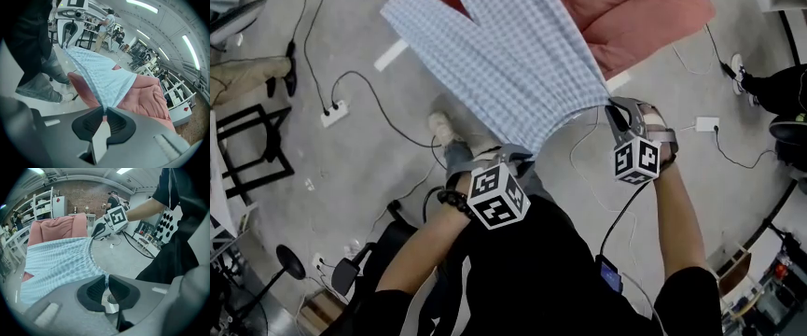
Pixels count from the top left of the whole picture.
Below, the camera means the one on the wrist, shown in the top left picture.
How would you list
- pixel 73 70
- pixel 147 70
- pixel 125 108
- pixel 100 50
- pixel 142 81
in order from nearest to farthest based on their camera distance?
pixel 125 108, pixel 142 81, pixel 73 70, pixel 147 70, pixel 100 50

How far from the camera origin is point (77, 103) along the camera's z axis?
2.361 ft

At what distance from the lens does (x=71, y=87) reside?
2.613 ft

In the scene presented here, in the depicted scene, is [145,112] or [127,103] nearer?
[145,112]

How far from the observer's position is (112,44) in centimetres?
232.3

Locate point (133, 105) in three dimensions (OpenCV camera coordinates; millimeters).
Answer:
(227, 197, 365)

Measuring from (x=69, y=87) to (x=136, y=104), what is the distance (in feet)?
3.350

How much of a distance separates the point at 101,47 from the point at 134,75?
9.830 feet

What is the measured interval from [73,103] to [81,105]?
0.505 feet

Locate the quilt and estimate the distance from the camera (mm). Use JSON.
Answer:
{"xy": [147, 99], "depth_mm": 337}

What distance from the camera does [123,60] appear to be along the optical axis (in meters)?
2.915

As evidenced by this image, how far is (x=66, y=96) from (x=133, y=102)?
929 millimetres

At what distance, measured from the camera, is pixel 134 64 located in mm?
2902

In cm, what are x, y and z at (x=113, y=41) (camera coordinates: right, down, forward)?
(38.6, -219.7, 220.4)

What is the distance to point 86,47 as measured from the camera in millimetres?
1871

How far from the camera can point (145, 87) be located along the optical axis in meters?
0.474

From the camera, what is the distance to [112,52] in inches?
119.31

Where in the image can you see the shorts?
[99,75]

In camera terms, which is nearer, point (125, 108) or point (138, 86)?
point (125, 108)
